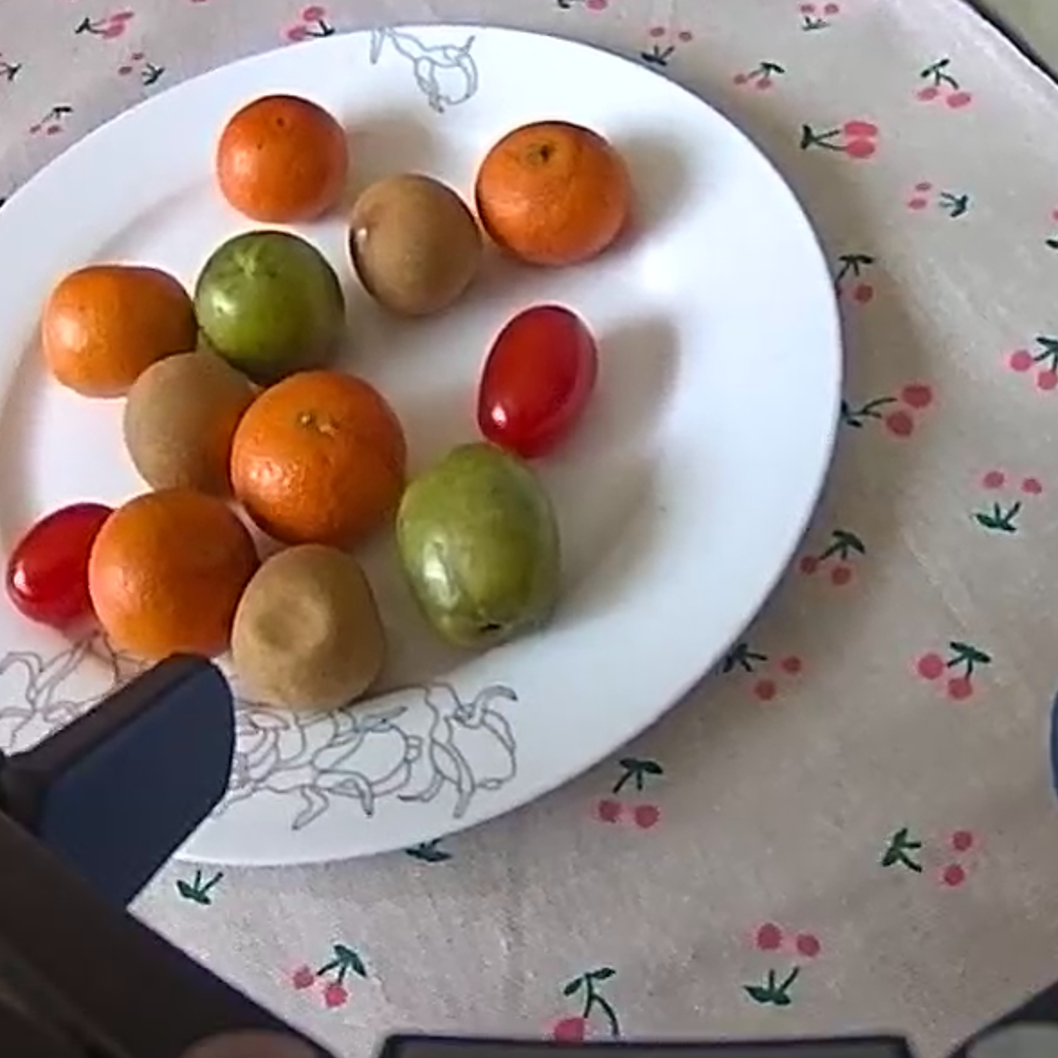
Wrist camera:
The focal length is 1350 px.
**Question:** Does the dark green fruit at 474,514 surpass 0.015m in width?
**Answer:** yes

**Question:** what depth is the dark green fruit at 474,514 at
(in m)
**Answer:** 0.22m

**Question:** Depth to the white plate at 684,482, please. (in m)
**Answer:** 0.24m

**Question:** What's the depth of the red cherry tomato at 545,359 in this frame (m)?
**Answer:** 0.25m

